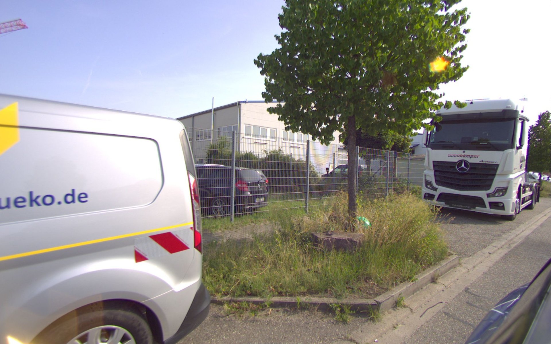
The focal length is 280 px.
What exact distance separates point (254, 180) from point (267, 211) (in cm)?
169

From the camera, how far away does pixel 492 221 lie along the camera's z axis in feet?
26.8

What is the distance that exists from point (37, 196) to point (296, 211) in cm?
675

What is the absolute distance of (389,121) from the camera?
4.46m

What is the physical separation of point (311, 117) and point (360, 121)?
0.86 m

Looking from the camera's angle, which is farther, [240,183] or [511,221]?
[511,221]

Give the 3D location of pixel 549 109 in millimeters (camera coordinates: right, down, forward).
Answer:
(20444, -4169, 20934)

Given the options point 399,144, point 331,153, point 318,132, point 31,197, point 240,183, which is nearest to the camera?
point 31,197

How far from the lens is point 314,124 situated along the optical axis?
15.9ft

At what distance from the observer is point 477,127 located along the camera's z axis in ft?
28.4

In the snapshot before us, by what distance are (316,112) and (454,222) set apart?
5.62m

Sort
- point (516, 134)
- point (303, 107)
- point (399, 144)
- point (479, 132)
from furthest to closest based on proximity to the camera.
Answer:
point (399, 144) → point (479, 132) → point (516, 134) → point (303, 107)

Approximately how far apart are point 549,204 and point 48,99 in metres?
19.0

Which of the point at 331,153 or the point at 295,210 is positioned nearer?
the point at 295,210

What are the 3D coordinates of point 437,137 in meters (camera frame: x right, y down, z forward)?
(5.66, -1.03, 9.74)

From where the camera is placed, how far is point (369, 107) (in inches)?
172

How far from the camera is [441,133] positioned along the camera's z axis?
9.57 meters

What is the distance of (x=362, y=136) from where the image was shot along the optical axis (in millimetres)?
13626

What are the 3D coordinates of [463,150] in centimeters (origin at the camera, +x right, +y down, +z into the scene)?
(595, -56, 888)

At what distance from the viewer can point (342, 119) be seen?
16.3 feet

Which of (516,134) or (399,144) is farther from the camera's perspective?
(399,144)

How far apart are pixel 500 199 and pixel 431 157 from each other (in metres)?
2.20

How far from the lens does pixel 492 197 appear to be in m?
8.30
